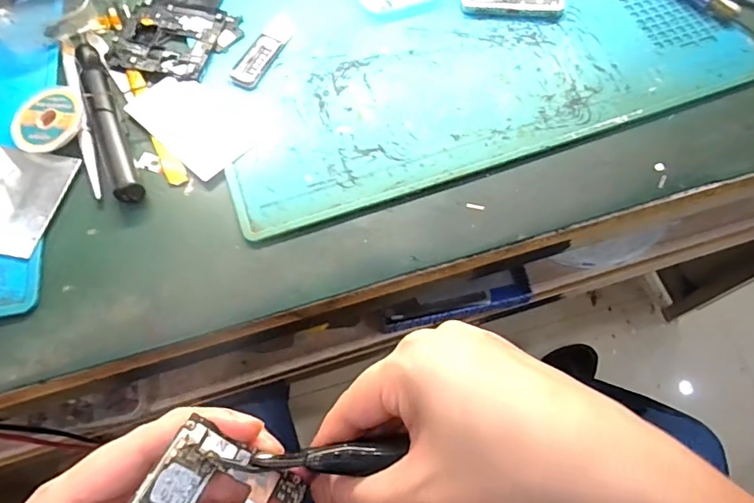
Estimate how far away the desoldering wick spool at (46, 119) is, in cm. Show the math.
Edges: (11, 121), (82, 121)
True size parallel to the image plane ≈ 4.4 cm
Size in the image = 82 − 11 = 71 px
Focal length ≈ 500 px
Depth = focal length × true size ÷ size in the image = 500 × 4.4 ÷ 71 = 31.0 cm
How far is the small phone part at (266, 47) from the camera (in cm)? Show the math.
Edges: (288, 16), (237, 86)
True size parallel to the image plane ≈ 6.0 cm
Size in the image = √((288 − 237)² + (86 − 16)²) = 87 px
Depth = focal length × true size ÷ size in the image = 500 × 6.0 ÷ 87 = 34.5 cm
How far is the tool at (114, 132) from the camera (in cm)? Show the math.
Edges: (81, 41), (132, 204)
True size parallel to the image plane ≈ 10.7 cm
Size in the image = √((132 − 81)² + (204 − 41)²) = 171 px
Depth = focal length × true size ÷ size in the image = 500 × 10.7 ÷ 171 = 31.3 cm
